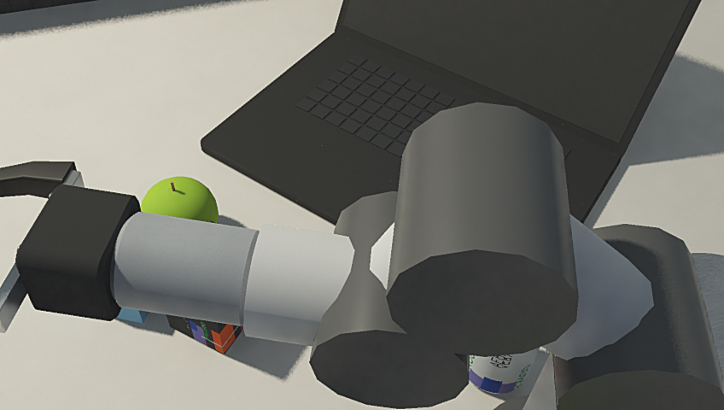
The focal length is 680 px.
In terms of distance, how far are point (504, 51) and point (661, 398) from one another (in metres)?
0.49

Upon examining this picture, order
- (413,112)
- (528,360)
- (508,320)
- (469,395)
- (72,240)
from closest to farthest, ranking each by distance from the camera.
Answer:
(508,320), (72,240), (528,360), (469,395), (413,112)

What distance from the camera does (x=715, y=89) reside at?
783 mm

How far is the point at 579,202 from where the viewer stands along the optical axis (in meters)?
0.64

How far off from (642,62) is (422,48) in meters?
0.23

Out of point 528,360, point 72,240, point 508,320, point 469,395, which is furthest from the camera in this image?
point 469,395

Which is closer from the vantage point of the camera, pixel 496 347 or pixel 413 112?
pixel 496 347

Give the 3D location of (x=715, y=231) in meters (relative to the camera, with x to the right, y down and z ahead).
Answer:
(0.331, 0.025, 0.641)

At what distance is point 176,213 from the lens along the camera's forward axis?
0.56m

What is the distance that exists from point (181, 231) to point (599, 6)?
1.669 ft

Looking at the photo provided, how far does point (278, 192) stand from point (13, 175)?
0.31 metres

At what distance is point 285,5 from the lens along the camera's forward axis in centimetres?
86.2

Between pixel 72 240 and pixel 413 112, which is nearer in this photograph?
pixel 72 240

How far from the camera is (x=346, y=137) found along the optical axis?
690mm

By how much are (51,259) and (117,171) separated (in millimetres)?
372

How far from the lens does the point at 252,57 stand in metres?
0.79

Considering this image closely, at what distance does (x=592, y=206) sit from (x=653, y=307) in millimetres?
353

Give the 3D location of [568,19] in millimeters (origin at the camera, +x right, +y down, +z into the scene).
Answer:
(205, -185, 682)

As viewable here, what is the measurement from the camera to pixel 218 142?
0.68m

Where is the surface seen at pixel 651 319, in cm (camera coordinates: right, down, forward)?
(12.7, 5.0, 29.9)

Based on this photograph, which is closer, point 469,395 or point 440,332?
point 440,332

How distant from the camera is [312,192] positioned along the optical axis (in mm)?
638

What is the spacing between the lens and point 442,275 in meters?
0.25
